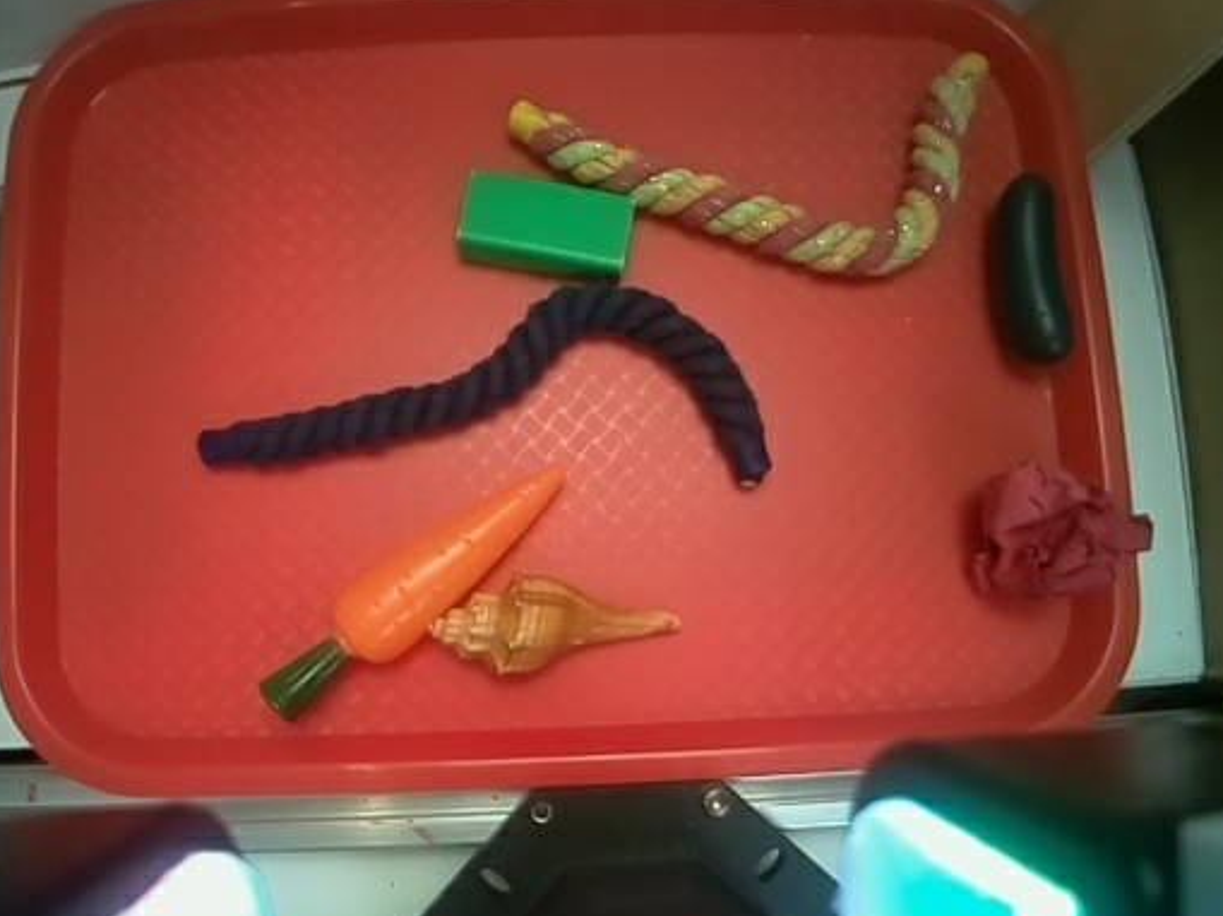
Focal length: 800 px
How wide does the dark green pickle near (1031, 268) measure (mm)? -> Probably around 23 mm.
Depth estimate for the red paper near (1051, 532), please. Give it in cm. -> It's roughly 26.0 cm from the lens.
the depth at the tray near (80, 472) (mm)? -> Depth: 288 mm.
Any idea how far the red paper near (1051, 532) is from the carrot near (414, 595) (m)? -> It's about 0.215 m.
